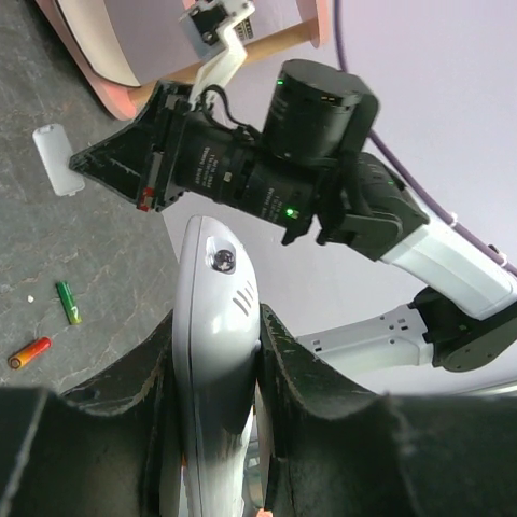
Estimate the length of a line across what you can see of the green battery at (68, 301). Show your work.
Real size ≈ 4.2 cm
Opposite edges: (61, 282), (77, 324)
Size in pixels = √((77 - 61)² + (324 - 282)²) = 45 px
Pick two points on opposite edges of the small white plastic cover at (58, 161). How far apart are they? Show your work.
Real size ≈ 6.0 cm
Opposite edges: (45, 126), (72, 194)
Size in pixels = √((72 - 45)² + (194 - 126)²) = 73 px
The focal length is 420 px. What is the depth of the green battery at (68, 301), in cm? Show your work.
Distance from the camera = focal length × real size / size in pixels = 420 × 4.2 / 45 = 39.2 cm
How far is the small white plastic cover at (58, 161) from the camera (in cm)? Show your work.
Distance from the camera = focal length × real size / size in pixels = 420 × 6.0 / 73 = 34.5 cm
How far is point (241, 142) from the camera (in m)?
0.320
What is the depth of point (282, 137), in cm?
28.6
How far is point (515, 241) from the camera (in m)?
0.785
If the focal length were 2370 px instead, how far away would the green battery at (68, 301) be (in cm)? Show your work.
Distance from the camera = focal length × real size / size in pixels = 2370 × 4.2 / 45 = 221.2 cm
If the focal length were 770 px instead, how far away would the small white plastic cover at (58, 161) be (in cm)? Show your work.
Distance from the camera = focal length × real size / size in pixels = 770 × 6.0 / 73 = 63.3 cm
